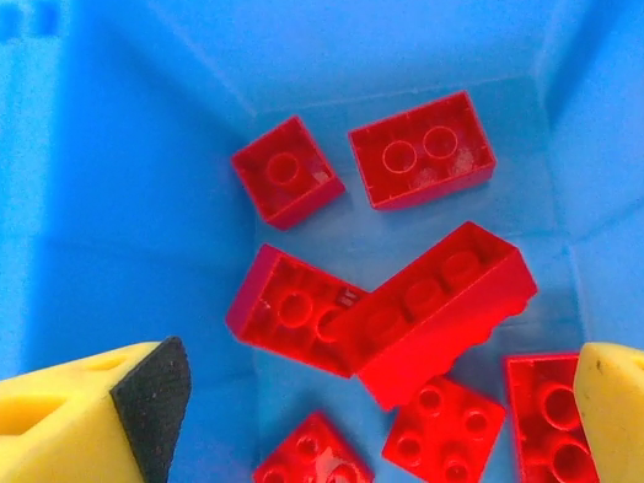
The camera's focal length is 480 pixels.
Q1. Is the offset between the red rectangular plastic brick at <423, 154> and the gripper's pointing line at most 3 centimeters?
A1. yep

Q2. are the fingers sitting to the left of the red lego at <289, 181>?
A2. nope

